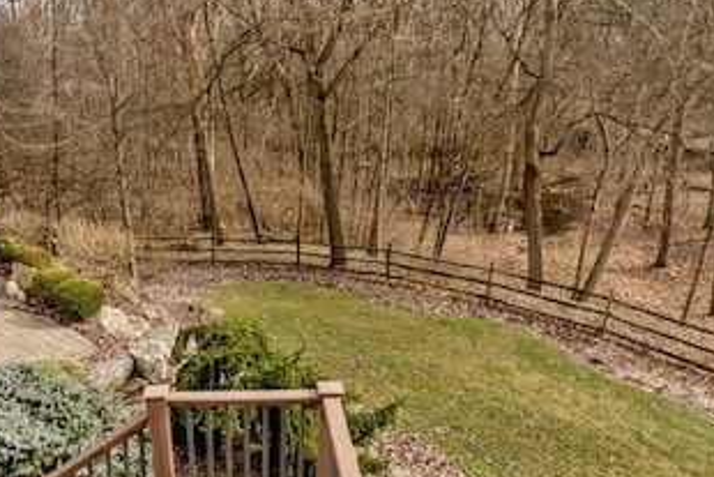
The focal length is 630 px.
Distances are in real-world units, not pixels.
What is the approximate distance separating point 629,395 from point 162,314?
24.6 ft

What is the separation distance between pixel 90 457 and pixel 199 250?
13992 mm

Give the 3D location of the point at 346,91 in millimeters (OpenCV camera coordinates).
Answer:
(-480, -3895, 18135)

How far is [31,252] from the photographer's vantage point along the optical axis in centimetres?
1132

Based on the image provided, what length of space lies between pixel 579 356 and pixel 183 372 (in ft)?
26.6

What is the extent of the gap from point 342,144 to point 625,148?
300 inches

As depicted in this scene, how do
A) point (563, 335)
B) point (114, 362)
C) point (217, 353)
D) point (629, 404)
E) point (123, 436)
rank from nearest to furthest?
1. point (123, 436)
2. point (217, 353)
3. point (114, 362)
4. point (629, 404)
5. point (563, 335)

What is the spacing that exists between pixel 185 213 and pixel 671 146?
12.4m

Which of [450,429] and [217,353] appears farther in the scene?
[450,429]

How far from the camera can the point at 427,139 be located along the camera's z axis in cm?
2273

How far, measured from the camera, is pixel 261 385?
503 centimetres

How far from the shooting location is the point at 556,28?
45.3ft

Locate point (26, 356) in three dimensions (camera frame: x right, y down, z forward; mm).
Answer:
(-4597, 1600, 7907)

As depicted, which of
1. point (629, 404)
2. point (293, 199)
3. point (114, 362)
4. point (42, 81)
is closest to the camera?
point (114, 362)

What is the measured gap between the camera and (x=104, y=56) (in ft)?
41.6

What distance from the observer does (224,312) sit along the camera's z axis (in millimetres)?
11776

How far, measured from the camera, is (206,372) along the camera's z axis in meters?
5.24

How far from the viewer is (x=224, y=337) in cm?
564

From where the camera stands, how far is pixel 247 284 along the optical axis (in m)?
14.5

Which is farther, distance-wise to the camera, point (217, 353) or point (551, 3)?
point (551, 3)

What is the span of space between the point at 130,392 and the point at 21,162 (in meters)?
12.2

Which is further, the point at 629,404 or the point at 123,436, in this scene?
the point at 629,404

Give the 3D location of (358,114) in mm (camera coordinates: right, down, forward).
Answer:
(-179, -3558, 19701)
